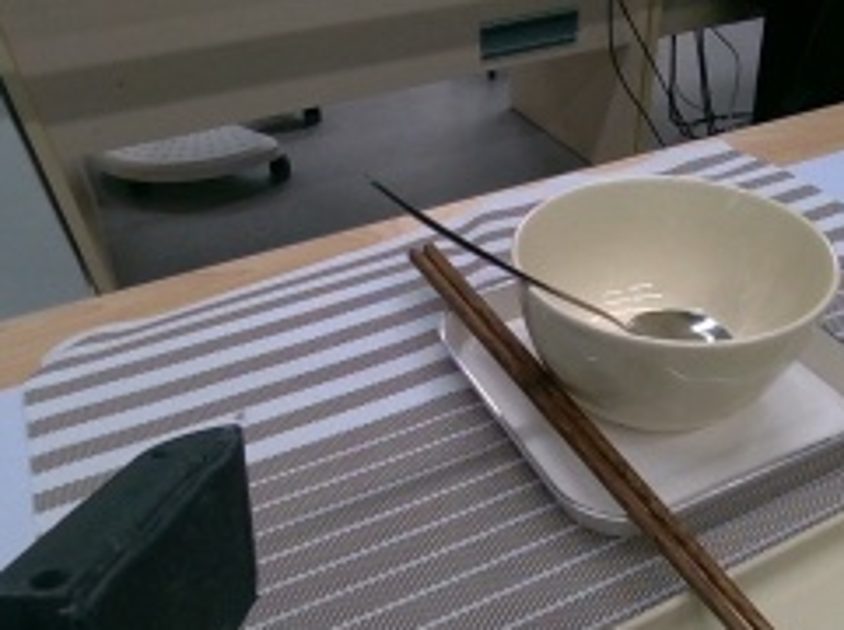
Could you tell me the width of the cream bowl? (in inches)
Answer: 4.3 in.
Depth to the chopstick, please. (in inches)
Answer: 9.4 in.
